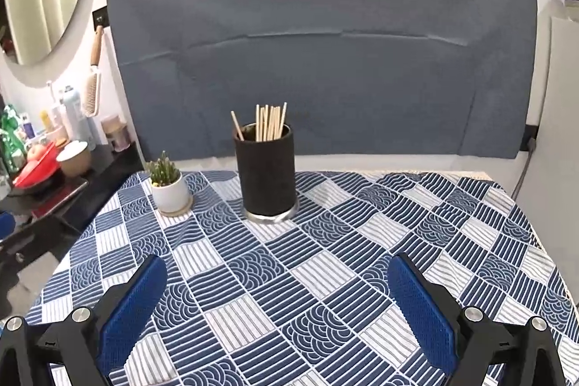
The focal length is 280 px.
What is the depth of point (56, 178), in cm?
57.6
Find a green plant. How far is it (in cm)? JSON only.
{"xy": [163, 174], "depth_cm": 52.2}
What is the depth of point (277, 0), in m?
0.512
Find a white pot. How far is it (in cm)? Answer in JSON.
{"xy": [171, 198], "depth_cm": 52.8}
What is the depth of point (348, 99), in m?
0.618
